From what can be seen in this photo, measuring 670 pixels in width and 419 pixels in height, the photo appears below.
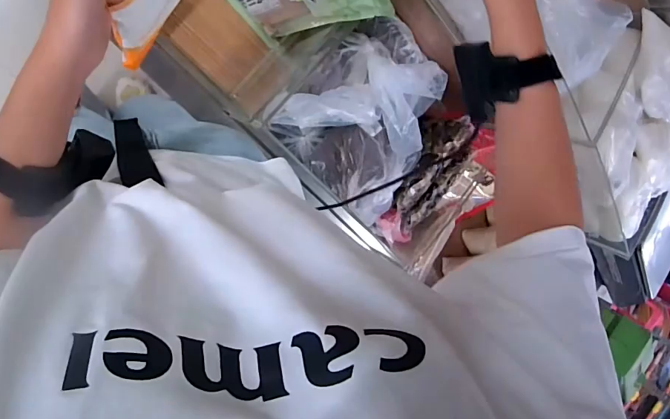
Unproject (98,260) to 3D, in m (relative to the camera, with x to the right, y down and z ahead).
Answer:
(-0.123, 0.031, 0.219)

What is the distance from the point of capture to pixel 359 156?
581mm

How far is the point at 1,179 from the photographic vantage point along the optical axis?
23.3 cm

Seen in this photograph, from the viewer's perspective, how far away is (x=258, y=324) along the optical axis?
0.211m

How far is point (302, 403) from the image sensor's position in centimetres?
18.1

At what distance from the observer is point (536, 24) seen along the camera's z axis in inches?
12.71

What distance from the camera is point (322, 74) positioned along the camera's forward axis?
54.0cm

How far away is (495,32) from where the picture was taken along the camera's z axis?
0.331 metres

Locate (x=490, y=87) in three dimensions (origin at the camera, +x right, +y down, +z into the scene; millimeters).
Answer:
(133, -95, 357)

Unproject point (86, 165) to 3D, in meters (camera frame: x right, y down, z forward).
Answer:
(-0.174, -0.027, 0.289)

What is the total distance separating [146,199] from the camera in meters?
0.274

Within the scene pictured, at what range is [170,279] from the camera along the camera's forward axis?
22.2 cm

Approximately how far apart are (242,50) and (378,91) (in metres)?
0.198
